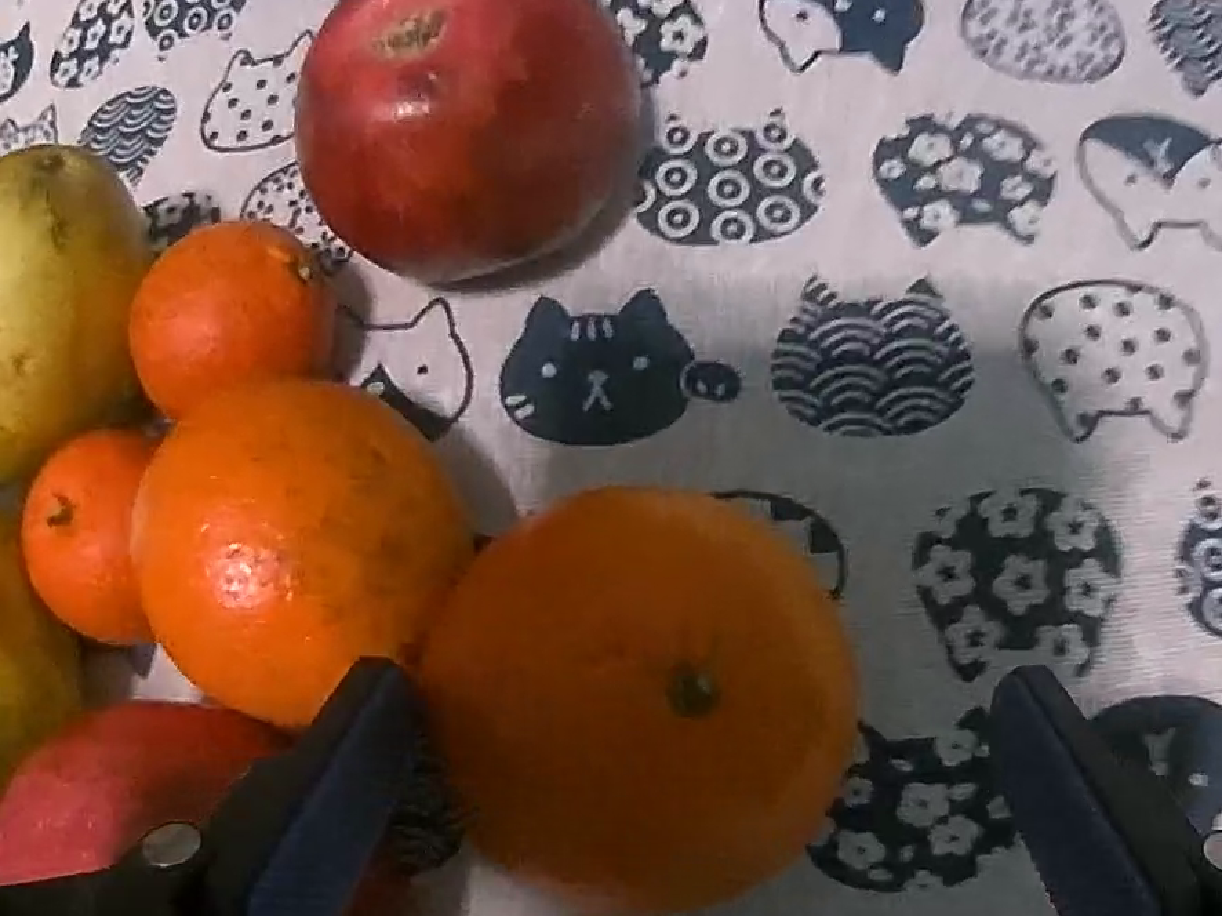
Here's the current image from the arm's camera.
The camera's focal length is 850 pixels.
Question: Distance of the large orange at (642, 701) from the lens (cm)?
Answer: 10.2 centimeters

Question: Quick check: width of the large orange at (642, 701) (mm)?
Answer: 60 millimeters

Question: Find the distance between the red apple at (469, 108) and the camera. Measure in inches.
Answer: 5.1 inches

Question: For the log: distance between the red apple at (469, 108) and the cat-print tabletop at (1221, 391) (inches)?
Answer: 6.2 inches

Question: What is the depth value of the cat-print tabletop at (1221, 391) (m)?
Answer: 0.156 meters

